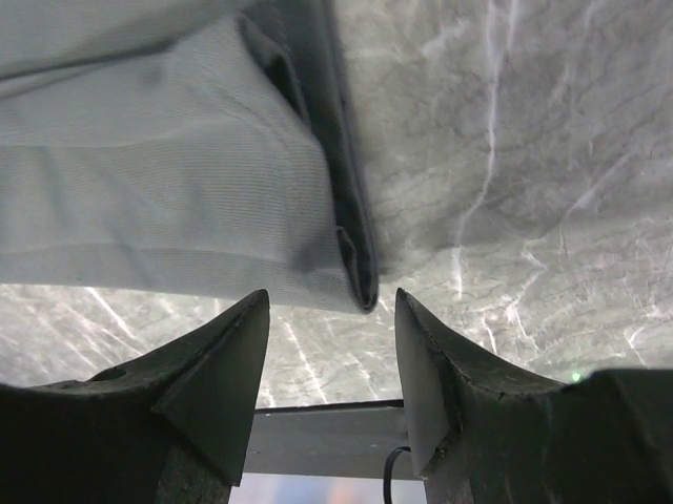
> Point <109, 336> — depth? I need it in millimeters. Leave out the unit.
292
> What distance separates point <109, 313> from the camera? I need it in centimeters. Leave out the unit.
26.5
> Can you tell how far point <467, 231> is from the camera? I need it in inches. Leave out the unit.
5.8
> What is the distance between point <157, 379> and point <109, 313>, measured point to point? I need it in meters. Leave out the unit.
0.228
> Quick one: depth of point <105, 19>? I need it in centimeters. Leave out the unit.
12.4
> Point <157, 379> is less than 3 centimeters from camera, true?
No.
